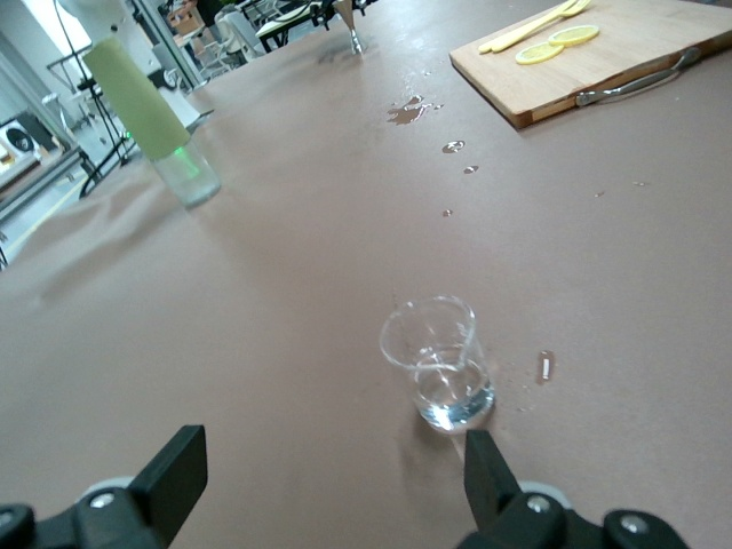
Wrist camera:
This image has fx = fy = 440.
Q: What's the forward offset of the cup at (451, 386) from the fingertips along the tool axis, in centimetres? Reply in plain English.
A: Moving straight along its axis, the tool tip reaches the level of the cup at (451, 386) after 6.5 centimetres.
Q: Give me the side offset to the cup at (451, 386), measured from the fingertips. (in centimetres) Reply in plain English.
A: To be in line with the cup at (451, 386), the fingertips should slide 5.4 centimetres right.
